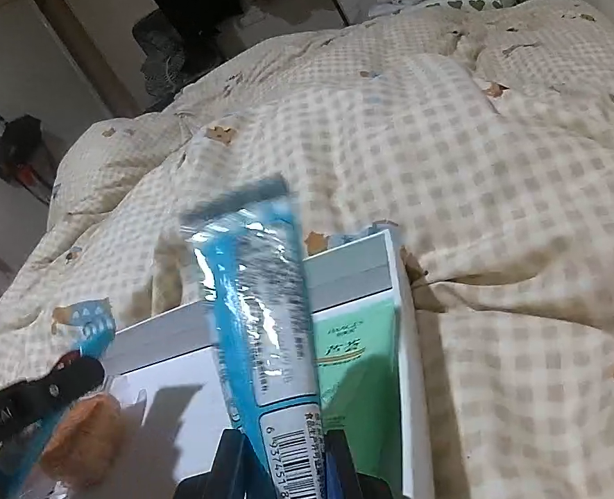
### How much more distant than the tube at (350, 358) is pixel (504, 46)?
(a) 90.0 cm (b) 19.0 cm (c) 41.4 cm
(c)

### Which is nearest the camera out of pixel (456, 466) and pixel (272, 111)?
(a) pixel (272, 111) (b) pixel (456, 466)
(b)

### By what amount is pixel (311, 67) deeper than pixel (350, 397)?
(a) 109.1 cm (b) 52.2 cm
(b)

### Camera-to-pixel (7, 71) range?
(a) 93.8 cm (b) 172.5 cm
(b)

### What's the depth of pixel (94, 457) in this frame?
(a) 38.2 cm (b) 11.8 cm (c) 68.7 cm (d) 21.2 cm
(d)

